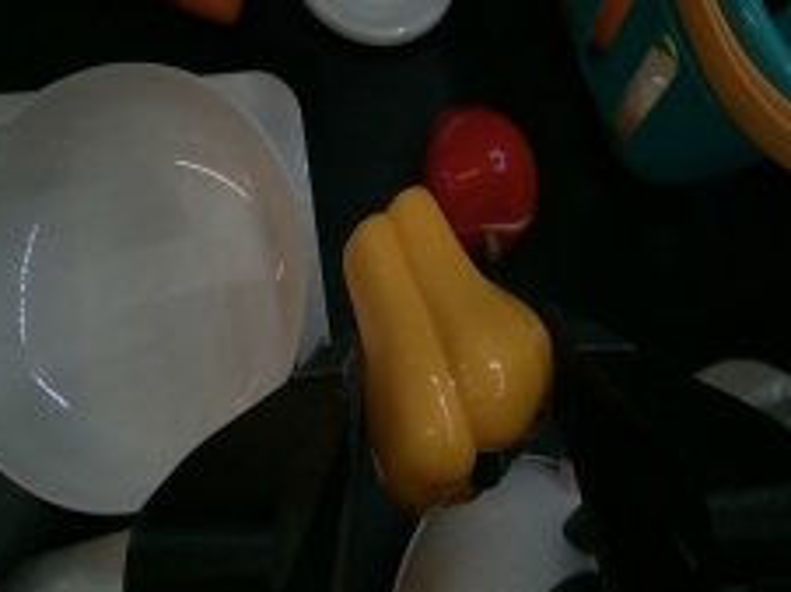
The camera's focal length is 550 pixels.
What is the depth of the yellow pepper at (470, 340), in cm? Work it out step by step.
Physical size ≈ 4.1 cm
Edge pixels: (367, 355), (544, 330)
Size in pixels = √((544 − 367)² + (355 − 330)²) = 179 px
Depth = focal length × physical size / size in pixels = 550 × 4.1 / 179 = 12.6 cm
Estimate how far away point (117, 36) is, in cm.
25.2
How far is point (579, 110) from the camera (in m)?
0.309
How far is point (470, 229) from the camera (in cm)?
24.5
